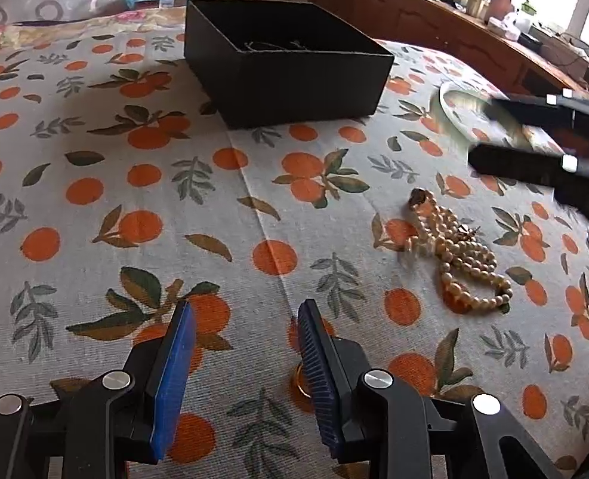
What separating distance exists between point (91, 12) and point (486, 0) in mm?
2060

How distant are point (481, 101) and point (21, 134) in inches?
11.76

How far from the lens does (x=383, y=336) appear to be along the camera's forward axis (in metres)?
0.160

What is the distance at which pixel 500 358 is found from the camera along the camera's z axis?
0.164m

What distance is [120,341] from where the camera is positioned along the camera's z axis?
13.0 cm

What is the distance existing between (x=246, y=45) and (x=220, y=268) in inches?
8.92

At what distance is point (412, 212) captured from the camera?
219 millimetres

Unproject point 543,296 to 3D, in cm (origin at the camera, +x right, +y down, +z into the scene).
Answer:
(16.7, 3.9, 20.1)

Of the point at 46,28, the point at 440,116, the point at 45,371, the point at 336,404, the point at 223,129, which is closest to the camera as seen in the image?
the point at 336,404

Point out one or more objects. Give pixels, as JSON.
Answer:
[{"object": "gold ring", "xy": [302, 386]}]

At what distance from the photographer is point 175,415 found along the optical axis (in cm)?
8.0

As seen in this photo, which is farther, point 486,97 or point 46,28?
point 46,28

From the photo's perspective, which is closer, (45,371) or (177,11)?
(45,371)

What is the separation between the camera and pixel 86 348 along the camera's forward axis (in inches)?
4.87

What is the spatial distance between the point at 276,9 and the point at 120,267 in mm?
271

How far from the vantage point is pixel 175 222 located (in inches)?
6.84

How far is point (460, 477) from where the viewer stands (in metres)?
0.062

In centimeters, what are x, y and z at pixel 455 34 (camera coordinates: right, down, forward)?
(71.2, -84.5, 127.9)
